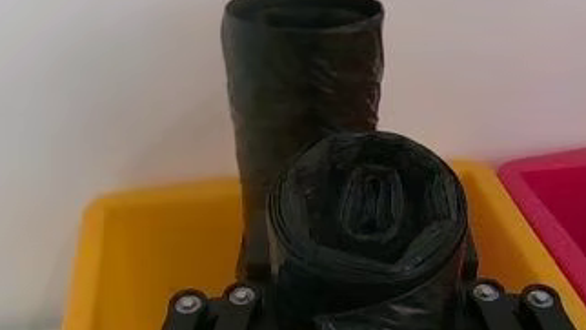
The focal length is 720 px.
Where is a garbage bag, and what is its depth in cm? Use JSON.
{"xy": [366, 210], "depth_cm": 15.2}
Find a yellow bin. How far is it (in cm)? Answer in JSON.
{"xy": [151, 243], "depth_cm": 31.4}
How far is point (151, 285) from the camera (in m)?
0.32
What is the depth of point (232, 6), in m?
0.22
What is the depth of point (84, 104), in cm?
29.4
